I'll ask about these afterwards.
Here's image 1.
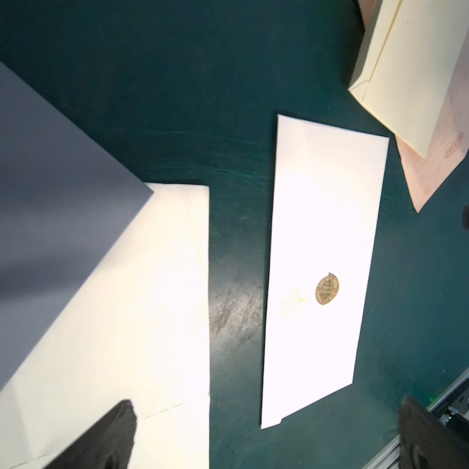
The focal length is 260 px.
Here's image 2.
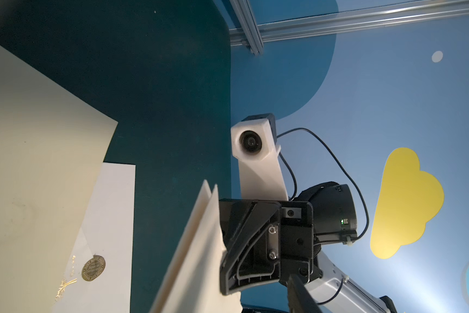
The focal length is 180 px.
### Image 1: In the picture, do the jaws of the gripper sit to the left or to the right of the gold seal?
Left.

